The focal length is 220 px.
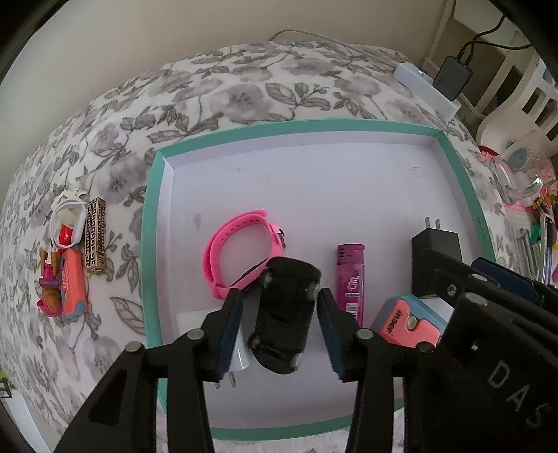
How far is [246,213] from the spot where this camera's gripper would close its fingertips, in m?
0.062

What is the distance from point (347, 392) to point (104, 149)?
38.9cm

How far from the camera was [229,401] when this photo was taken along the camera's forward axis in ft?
0.416

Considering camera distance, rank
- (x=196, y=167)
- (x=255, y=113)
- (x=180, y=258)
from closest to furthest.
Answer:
(x=180, y=258) → (x=196, y=167) → (x=255, y=113)

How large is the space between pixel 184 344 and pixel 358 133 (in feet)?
0.680

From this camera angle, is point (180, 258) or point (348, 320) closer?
point (348, 320)

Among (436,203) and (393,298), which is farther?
(436,203)

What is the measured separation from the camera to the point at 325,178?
0.573 feet

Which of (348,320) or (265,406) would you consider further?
(265,406)

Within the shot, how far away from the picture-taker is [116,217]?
176mm

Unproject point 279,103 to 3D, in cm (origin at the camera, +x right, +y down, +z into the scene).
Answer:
(0.1, -15.4, 20.8)

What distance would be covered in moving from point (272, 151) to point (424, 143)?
173mm

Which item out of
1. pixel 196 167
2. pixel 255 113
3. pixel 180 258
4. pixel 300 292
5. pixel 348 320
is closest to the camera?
pixel 348 320

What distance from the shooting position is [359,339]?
0.071 m

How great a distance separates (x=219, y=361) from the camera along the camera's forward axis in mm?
66

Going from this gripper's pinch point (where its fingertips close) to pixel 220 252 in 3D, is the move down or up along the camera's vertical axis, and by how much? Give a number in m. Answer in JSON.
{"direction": "up", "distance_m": 0.025}

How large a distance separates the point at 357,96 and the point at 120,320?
1.174ft

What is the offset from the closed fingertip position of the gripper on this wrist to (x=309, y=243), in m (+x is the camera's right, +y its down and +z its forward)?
(0.024, -0.032, 0.029)

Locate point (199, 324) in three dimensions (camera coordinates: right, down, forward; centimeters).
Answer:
(-4.8, 5.2, 11.8)

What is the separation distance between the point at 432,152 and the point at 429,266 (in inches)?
5.91

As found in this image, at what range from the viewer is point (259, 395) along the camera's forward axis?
5.05 inches

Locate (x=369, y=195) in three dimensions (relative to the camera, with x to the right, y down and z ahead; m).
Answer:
(0.078, -0.038, 0.170)

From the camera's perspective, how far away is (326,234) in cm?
16.1

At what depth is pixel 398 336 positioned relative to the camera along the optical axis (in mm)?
117

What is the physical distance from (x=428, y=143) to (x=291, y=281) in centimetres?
22.0

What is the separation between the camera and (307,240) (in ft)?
0.525

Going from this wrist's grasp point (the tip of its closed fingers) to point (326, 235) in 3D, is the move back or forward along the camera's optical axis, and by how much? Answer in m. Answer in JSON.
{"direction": "forward", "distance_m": 0.030}
